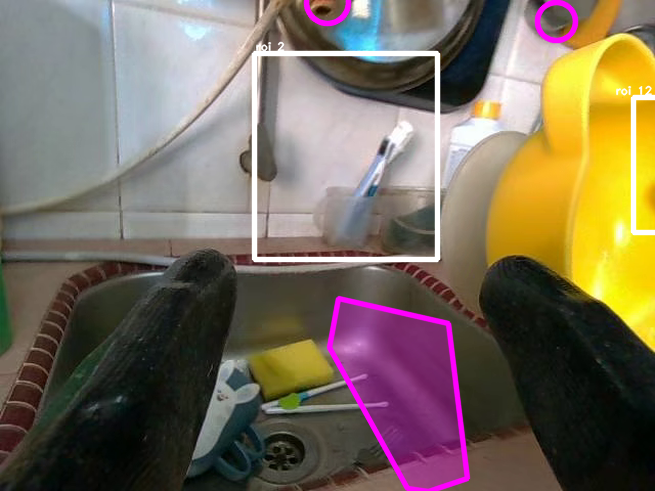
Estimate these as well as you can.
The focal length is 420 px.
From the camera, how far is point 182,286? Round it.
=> About 0.08 m.
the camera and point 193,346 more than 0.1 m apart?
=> Nope.
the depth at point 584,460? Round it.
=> About 0.07 m.
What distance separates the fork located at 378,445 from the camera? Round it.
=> About 0.46 m.
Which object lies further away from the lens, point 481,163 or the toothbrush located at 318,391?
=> The toothbrush located at 318,391.
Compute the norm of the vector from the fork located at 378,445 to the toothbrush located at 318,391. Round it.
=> About 0.10 m.
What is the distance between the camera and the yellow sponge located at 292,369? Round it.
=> About 0.52 m.
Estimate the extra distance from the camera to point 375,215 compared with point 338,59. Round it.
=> About 0.08 m.
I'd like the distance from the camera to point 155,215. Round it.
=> About 0.52 m.
